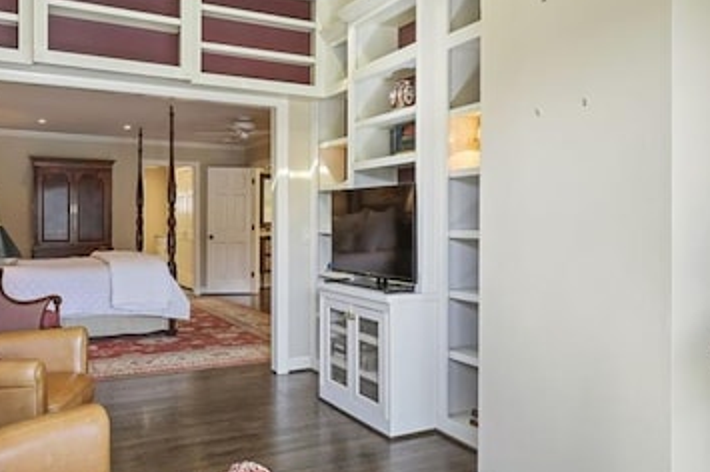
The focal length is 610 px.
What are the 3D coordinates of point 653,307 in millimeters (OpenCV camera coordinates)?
(944, 223, 2051)

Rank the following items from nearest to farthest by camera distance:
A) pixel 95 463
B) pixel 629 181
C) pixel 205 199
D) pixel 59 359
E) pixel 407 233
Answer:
1. pixel 95 463
2. pixel 629 181
3. pixel 59 359
4. pixel 407 233
5. pixel 205 199

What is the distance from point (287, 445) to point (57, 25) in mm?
2807

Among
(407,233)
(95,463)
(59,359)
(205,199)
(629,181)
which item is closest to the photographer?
(95,463)

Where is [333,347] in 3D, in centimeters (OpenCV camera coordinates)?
(-16, 72, 404)

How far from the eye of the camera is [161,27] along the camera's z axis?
385cm

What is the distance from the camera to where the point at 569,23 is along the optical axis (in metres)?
2.30

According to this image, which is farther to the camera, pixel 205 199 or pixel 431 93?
pixel 205 199

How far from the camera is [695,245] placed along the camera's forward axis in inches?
80.1

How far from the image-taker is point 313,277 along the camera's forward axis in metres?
4.79

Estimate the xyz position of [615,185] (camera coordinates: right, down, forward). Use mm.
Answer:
(880, -178, 2160)

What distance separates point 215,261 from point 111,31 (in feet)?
20.2

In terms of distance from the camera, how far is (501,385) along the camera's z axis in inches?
104

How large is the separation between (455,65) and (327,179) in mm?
1559

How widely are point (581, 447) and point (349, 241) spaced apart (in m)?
2.08

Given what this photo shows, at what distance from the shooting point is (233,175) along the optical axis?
9.81 m

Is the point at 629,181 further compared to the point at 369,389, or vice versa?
the point at 369,389

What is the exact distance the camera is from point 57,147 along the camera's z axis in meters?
8.84

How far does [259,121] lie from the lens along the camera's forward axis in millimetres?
7644

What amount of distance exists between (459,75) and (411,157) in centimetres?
54

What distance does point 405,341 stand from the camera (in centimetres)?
350

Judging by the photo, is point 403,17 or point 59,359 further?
point 403,17

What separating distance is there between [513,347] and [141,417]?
2321mm
